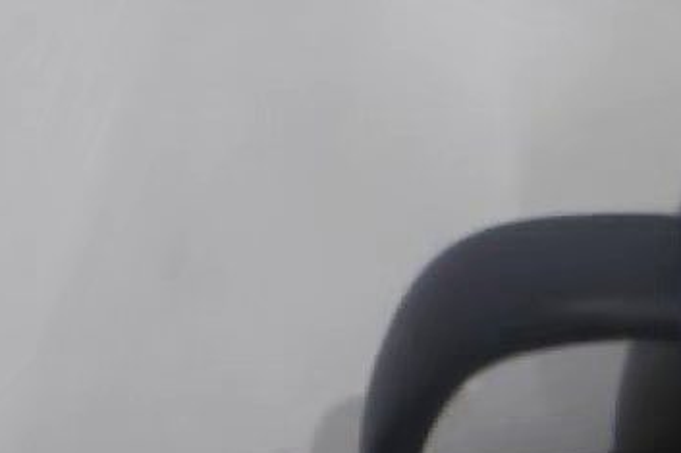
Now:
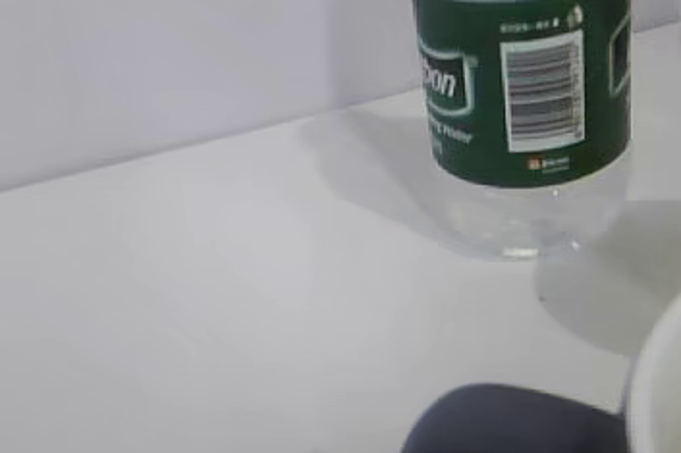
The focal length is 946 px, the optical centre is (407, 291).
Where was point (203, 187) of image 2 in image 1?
out of view
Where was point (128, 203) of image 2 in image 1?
out of view
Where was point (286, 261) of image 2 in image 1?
out of view
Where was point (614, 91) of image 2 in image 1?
out of view
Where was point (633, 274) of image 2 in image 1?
out of view
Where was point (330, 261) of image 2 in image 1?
out of view
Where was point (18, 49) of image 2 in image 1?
out of view
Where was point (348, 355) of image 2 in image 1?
out of view
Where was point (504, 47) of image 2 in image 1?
out of view
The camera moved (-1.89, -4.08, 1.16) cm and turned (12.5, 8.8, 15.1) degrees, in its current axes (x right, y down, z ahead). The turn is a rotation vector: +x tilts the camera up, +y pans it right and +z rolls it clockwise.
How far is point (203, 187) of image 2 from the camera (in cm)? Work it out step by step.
In image 1: out of view, so can't triangulate
Depth by eye ~ 33.6 cm
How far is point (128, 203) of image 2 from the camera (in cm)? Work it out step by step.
In image 1: out of view, so can't triangulate
Depth by eye ~ 33.3 cm
